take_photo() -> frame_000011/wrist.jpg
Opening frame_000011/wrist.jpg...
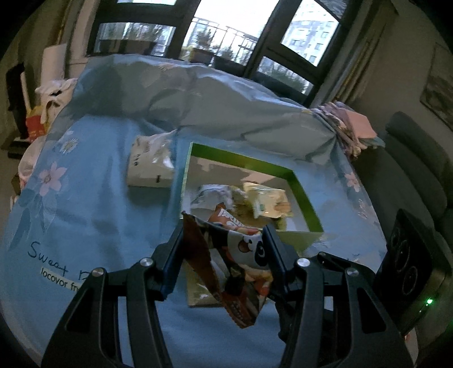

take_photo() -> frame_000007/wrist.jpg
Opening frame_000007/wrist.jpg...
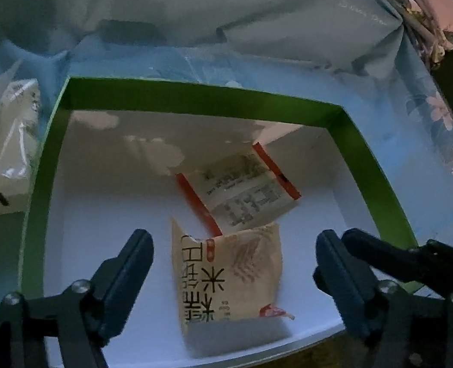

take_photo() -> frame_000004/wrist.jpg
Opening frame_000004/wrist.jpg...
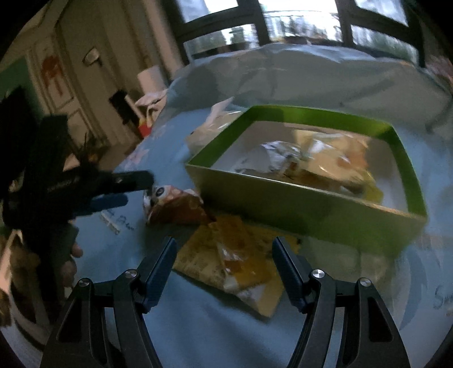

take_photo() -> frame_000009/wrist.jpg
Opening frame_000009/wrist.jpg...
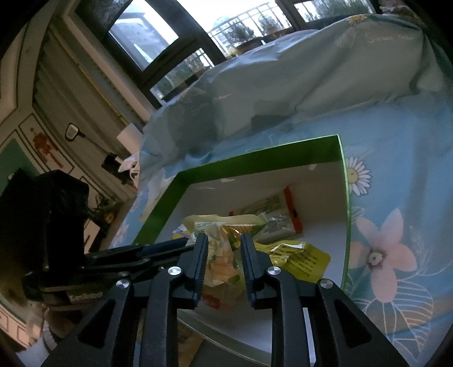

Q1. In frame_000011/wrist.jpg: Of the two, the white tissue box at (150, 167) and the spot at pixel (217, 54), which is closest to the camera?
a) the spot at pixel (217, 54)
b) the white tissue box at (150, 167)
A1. b

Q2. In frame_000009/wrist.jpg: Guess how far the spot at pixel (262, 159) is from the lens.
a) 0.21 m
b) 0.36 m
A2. a

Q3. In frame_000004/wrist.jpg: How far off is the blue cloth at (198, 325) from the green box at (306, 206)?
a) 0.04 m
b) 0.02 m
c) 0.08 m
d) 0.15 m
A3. d

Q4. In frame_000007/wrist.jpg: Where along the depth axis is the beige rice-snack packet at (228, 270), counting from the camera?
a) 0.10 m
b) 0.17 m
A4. b

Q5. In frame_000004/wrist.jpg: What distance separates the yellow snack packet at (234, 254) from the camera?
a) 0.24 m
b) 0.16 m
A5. b

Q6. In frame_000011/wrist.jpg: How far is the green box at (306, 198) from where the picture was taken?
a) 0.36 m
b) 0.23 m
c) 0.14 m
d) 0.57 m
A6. a

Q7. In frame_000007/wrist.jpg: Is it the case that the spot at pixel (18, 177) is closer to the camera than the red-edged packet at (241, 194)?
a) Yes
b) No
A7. a

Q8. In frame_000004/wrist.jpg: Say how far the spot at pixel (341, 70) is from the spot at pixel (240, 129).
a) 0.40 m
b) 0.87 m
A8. a

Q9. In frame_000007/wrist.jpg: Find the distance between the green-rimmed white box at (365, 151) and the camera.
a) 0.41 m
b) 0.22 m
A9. b

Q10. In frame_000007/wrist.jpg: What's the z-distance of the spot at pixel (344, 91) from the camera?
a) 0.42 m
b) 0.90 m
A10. a

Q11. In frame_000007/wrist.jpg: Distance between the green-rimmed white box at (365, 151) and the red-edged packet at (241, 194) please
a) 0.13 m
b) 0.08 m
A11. a

